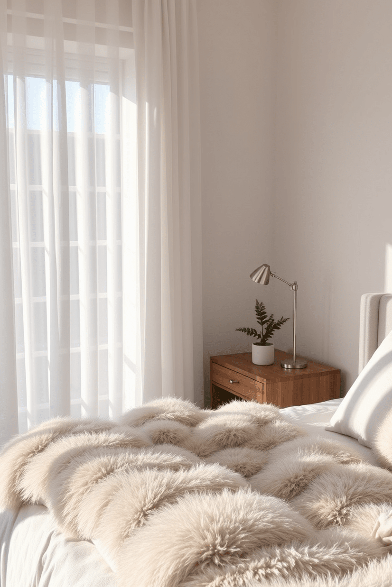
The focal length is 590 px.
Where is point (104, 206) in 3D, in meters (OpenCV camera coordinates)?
(-0.49, -0.46, 3.18)

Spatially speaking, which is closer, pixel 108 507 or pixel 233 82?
pixel 108 507

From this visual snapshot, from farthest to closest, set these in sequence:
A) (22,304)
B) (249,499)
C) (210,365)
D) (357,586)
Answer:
(210,365), (22,304), (249,499), (357,586)

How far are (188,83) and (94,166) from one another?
0.72 m

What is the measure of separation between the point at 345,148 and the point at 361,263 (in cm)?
62

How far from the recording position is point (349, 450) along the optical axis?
185 centimetres

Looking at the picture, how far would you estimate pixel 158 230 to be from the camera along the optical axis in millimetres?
3206

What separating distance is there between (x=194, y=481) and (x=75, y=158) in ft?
6.90

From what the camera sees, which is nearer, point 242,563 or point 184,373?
point 242,563

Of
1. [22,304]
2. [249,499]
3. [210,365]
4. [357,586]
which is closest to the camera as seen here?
[357,586]

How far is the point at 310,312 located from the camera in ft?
11.4

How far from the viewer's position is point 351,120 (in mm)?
3081

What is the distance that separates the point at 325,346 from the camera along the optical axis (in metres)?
3.36

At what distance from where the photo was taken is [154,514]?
131 cm

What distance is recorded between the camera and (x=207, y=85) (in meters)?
3.47

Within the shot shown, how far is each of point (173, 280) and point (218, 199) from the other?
0.63 metres

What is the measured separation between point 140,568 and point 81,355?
2.00 meters

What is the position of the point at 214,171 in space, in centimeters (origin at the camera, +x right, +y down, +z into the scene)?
(11, -73, 355)

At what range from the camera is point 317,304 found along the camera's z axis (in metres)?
3.41

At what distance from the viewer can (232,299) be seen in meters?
3.68

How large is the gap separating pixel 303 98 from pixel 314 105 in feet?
0.39

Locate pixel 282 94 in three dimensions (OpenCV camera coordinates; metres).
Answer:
(0.53, -1.22, 3.63)

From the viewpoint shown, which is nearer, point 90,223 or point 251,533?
point 251,533
